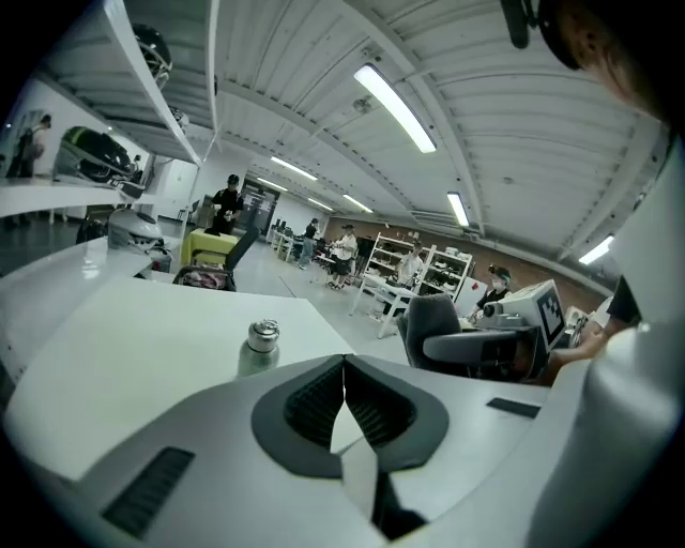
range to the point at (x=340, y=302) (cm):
326
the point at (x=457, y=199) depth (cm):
218
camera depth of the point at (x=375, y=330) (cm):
255
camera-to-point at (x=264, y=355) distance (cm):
24
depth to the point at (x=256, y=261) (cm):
387
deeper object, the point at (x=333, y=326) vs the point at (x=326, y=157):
point at (x=326, y=157)
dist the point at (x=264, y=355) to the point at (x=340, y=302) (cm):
305
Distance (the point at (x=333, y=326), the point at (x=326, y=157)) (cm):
354
